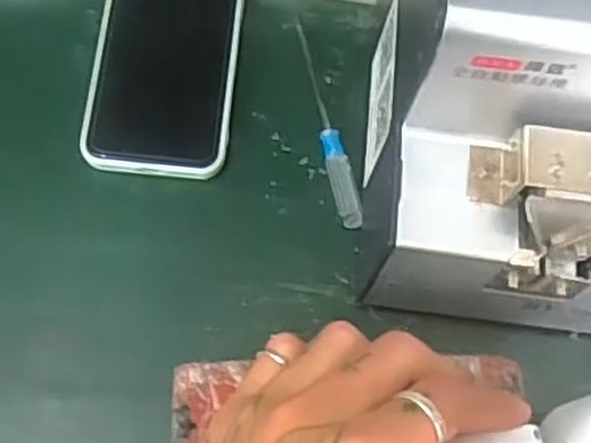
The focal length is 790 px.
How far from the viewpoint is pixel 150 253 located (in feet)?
1.27

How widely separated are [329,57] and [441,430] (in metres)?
0.24

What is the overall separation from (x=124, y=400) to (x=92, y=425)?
0.02 metres

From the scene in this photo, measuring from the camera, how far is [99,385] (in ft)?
1.18

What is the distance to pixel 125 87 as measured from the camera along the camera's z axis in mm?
410

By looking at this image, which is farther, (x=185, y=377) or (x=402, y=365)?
(x=185, y=377)

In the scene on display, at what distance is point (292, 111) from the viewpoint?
1.395ft

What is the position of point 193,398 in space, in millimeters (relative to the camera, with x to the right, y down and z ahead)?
(-42, 72, 318)

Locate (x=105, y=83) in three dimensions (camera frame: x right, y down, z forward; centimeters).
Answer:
(-10.0, -7.2, 41.1)

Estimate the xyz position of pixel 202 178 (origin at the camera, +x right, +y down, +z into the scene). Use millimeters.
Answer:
(-48, -22, 400)

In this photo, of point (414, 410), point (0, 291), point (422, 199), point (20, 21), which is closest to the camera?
point (414, 410)

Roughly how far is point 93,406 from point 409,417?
16.0 cm

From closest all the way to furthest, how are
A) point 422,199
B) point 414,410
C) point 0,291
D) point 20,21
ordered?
point 414,410, point 422,199, point 0,291, point 20,21

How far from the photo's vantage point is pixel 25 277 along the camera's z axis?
38.0cm

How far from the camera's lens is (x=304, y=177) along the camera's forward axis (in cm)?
41.2

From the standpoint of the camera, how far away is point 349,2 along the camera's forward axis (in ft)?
1.49

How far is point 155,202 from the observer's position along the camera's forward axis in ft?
1.29

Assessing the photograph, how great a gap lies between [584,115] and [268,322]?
16.5 cm

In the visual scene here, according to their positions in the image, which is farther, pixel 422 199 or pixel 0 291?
pixel 0 291

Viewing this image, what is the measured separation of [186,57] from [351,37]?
0.10 meters

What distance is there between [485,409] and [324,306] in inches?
4.47

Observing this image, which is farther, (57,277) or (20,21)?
(20,21)

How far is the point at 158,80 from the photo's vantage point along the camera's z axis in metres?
0.41
